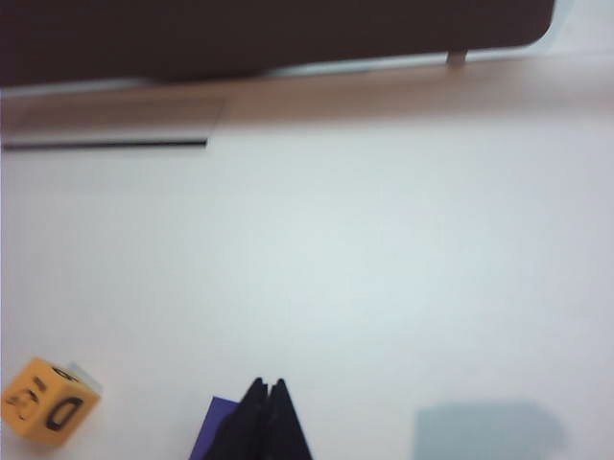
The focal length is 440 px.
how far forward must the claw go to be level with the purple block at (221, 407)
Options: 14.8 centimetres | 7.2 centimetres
14.8 centimetres

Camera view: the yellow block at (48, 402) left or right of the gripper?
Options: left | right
left

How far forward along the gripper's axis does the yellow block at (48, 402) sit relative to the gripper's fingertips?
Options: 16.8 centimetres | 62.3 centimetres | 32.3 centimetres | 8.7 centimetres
16.8 centimetres

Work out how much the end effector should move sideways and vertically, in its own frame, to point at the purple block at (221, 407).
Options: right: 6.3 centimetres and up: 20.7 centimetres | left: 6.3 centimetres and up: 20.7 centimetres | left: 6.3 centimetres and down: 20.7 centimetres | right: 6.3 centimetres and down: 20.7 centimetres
left: 6.3 centimetres and down: 20.7 centimetres

